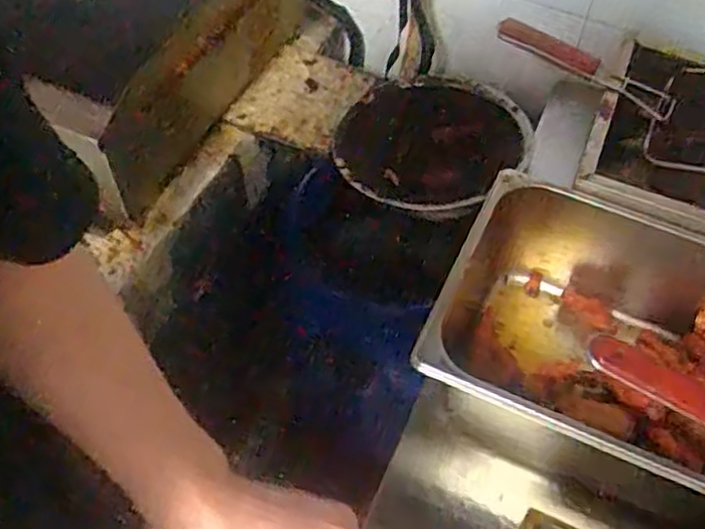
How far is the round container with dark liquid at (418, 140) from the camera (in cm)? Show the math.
Edge pixels: (330, 147), (531, 147)
Physical span: about 29.1 cm
Span in pixels = 531 - 330 = 201 px
Focal length: about 720 px
Depth = focal length * physical span / span in pixels = 720 * 29.1 / 201 = 104.2 cm
